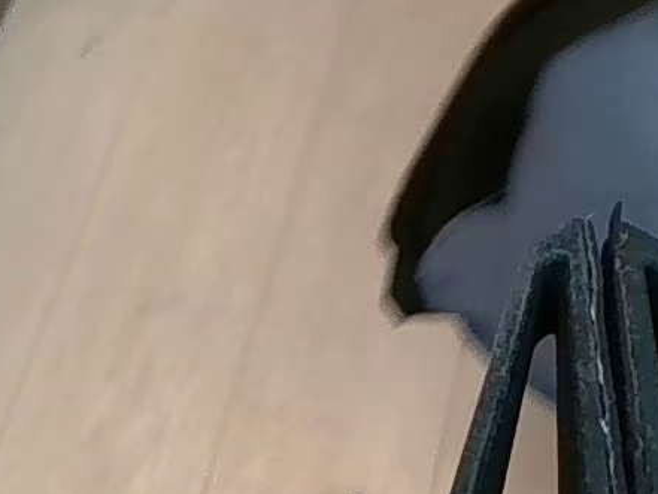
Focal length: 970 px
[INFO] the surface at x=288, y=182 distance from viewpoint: 102.5 centimeters
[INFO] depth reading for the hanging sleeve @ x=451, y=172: 47.8 centimeters
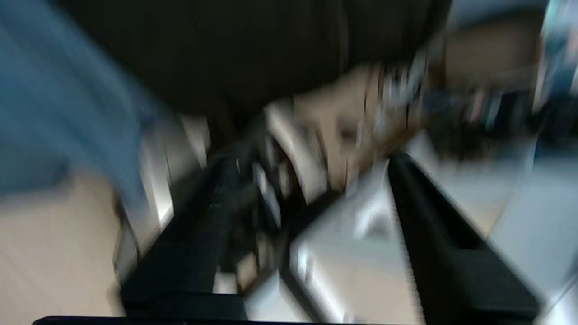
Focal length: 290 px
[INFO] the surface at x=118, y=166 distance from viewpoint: 22.7 centimeters
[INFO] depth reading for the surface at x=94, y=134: 20.0 centimeters
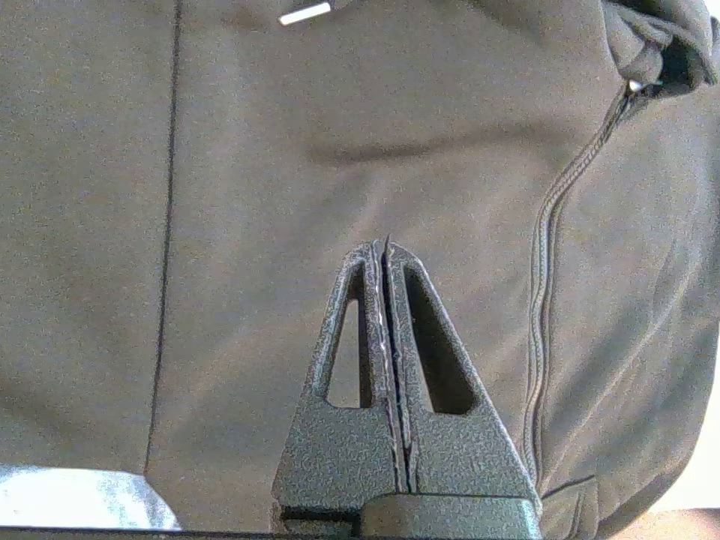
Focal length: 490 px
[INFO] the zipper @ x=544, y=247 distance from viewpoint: 33.5 centimeters
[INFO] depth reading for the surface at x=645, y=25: 27.4 centimeters
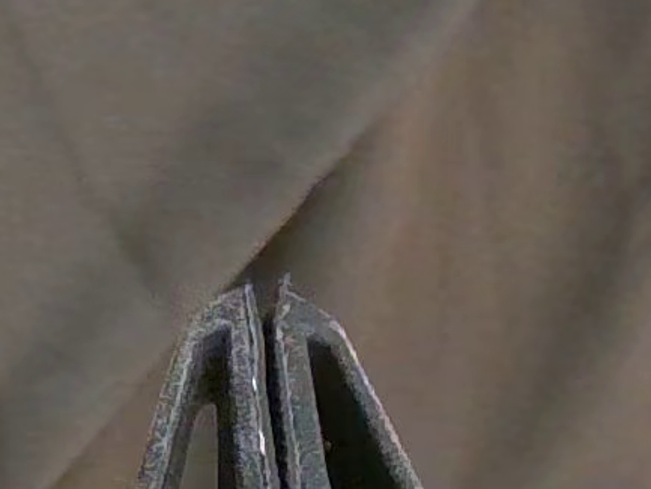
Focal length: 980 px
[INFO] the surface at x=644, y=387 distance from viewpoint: 34.3 centimeters
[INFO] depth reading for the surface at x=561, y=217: 32.6 centimeters
